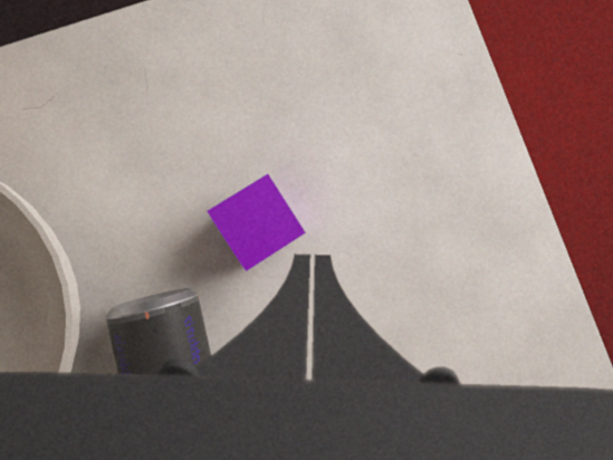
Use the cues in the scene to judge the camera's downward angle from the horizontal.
84°
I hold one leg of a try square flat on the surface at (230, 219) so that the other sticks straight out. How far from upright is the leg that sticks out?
0°
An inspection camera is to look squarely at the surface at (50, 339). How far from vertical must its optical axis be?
36°
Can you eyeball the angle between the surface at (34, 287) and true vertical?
79°
